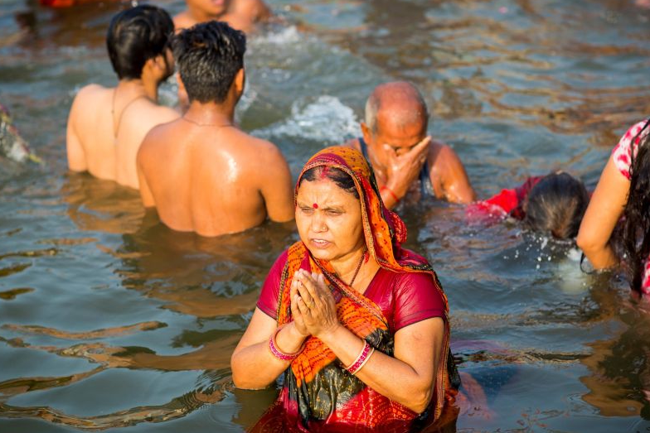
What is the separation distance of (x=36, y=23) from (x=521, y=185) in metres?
7.07

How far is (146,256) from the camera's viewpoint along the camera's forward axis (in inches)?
224

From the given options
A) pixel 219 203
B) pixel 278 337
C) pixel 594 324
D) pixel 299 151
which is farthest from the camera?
pixel 299 151

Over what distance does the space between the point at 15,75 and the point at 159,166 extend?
4500 mm

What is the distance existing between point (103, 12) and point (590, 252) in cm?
853

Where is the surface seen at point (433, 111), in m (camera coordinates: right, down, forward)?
(0.98, -0.95, 8.26)

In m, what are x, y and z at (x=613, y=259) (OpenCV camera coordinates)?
(1.42, 0.21, 4.50)

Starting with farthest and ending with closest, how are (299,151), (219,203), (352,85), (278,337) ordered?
1. (352,85)
2. (299,151)
3. (219,203)
4. (278,337)

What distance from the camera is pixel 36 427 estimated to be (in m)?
3.90

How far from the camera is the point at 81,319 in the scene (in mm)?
4929

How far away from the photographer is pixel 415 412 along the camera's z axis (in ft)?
11.1

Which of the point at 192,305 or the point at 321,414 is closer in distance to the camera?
the point at 321,414

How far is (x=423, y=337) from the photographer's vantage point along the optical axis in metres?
3.23

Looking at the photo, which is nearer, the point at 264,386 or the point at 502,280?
the point at 264,386

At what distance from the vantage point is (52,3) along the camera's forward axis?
11715mm

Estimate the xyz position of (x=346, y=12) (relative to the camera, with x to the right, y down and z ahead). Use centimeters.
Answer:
(27, -249, 1119)

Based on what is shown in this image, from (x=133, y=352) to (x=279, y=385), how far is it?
928 mm

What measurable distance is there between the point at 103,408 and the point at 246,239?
1.93 m

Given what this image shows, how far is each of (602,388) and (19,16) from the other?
959 cm

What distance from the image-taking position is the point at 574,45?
9.56 meters

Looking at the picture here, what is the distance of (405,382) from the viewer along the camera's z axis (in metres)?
3.18

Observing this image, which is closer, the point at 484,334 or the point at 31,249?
the point at 484,334

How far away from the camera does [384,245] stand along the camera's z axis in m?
3.30
